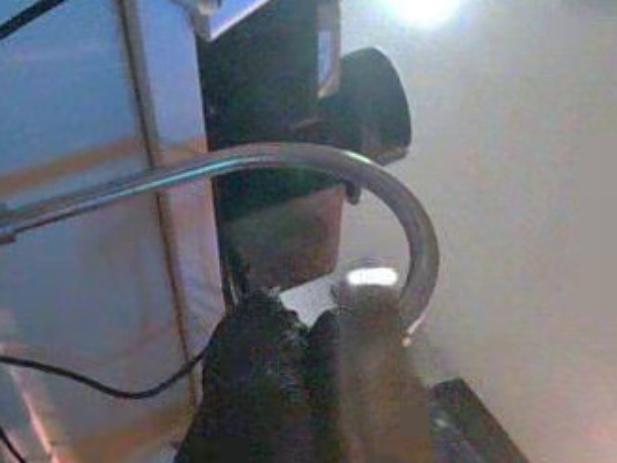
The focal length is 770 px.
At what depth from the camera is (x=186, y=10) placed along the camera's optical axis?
451mm

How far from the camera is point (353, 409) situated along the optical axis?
7.0cm

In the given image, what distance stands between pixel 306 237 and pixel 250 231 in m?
0.054

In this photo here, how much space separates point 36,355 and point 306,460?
61.3 cm

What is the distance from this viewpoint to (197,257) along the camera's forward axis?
61.5 centimetres

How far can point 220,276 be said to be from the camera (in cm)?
63.9

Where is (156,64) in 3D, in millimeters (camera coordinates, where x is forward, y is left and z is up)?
(477, 97, 105)

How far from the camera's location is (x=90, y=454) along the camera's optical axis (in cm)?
66.7

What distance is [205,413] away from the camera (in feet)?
0.234

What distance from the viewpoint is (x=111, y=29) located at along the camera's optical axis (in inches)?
17.81

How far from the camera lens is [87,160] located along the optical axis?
0.507 meters

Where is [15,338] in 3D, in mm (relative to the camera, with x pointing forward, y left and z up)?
(601, 244, -89)

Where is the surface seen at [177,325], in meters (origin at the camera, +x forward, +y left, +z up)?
(0.676, 0.121, -0.086)

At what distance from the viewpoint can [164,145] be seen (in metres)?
0.509
